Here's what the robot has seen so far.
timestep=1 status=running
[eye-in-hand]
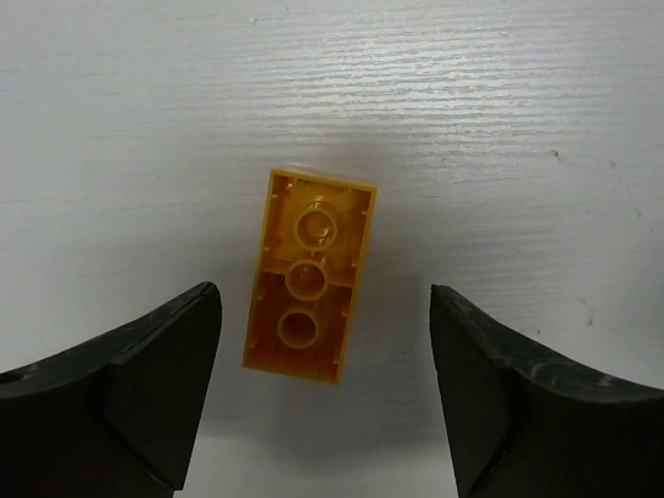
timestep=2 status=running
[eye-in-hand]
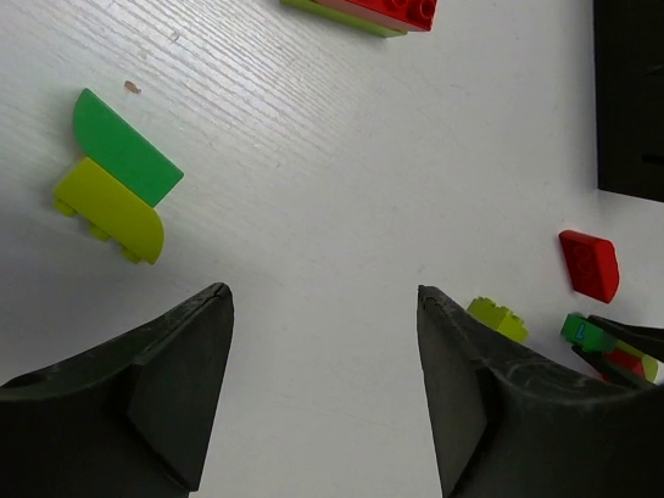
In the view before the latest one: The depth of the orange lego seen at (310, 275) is 5.7 in.
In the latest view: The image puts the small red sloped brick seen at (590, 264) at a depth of 14.4 in.
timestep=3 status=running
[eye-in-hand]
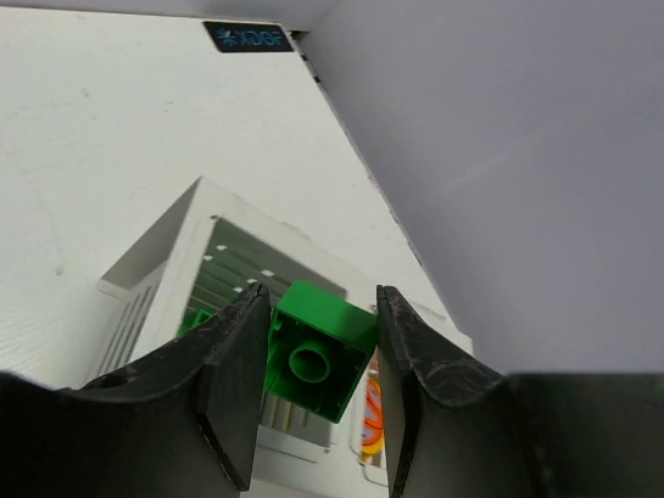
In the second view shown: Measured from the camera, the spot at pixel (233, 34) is 8.7 in away.
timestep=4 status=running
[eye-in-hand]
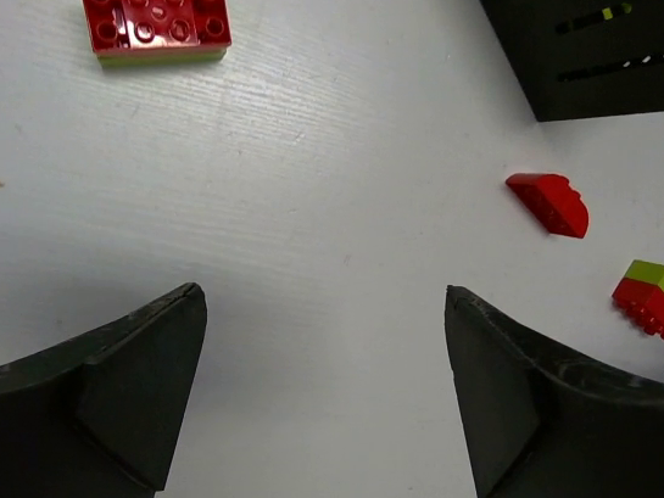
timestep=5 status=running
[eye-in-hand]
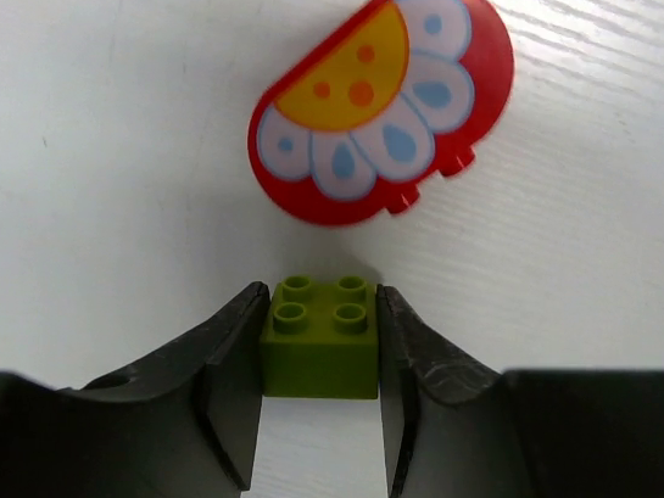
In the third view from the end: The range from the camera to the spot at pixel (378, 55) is 20.7 in.
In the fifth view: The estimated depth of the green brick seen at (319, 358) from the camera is 4.9 in.
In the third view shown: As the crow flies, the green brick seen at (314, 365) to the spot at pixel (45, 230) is 8.3 in.
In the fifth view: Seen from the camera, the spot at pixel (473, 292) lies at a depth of 6.1 in.
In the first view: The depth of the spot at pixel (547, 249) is 6.4 in.
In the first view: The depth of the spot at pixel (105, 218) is 6.8 in.
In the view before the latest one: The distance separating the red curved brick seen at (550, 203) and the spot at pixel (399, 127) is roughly 4.8 in.
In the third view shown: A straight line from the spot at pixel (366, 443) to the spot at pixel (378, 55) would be 17.3 in long.
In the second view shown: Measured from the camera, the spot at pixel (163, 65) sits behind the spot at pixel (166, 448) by 4.6 in.
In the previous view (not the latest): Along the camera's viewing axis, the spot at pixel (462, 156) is 13.2 in out.
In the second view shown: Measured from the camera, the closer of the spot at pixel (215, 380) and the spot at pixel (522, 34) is the spot at pixel (215, 380).
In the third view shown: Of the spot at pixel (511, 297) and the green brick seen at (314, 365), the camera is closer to the green brick seen at (314, 365).
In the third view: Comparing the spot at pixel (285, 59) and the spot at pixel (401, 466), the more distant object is the spot at pixel (285, 59).
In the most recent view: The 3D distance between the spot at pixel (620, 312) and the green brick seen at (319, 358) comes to 4.0 in.
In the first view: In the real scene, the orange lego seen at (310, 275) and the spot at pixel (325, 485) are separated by 3.7 in, point to point.
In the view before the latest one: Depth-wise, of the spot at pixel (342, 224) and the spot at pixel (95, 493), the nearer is the spot at pixel (95, 493).
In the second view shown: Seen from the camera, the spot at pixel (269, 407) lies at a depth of 11.5 in.
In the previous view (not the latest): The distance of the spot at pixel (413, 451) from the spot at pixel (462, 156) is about 8.8 in.
